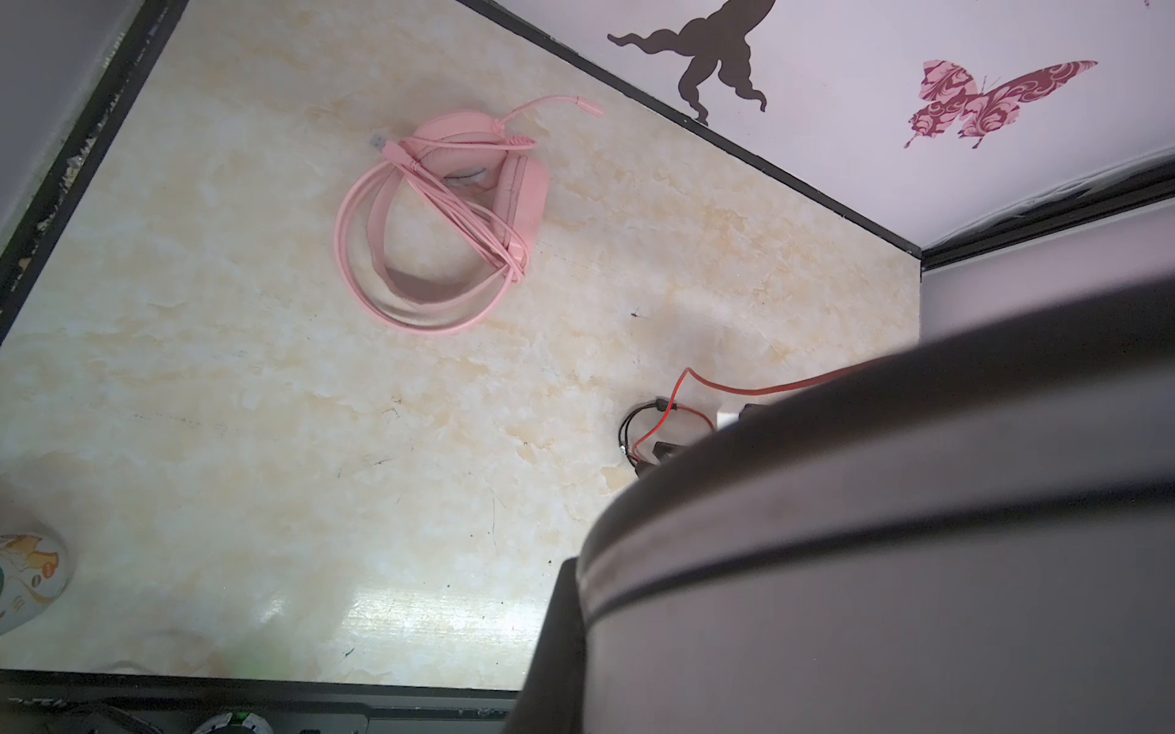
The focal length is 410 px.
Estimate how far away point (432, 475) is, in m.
0.426
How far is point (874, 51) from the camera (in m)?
0.523
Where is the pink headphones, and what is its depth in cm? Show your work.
Pixel: (459, 151)
Edge pixels: (390, 326), (492, 117)
Apparent size = sqrt((492 - 390)^2 + (326 - 117)^2) = 233 px
Actual size: about 22.2 cm
Distance = focal length * actual size / apparent size = 410 * 22.2 / 233 = 39.1 cm
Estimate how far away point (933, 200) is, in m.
0.722
